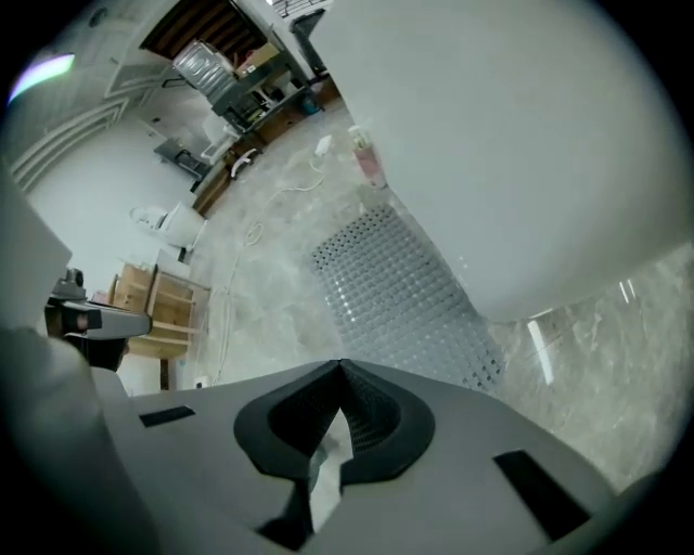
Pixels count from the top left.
Question: Guess how far the mat located at 401,292 is from the lens. In mm, please. Write numbers in words.
Answer: Four hundred sixty-five millimetres

Question: How far is the spot at pixel 273,165 from me, looking through this camera (mm)? Write numbers in words.
Answer: One thousand three hundred twelve millimetres

Question: What's the z-distance of the spot at pixel 331,237 from the camera (mm)? Write numbers in words.
Answer: Six hundred fifty-one millimetres

Question: I need to know: is the spot at pixel 354,270 nearer the camera than the spot at pixel 312,193 is?
Answer: Yes

Question: how far is the mat located at 401,292 from the spot at pixel 273,165 in real life
In mm, please. Write numbers in words.
Answer: One thousand six hundred twenty-five millimetres

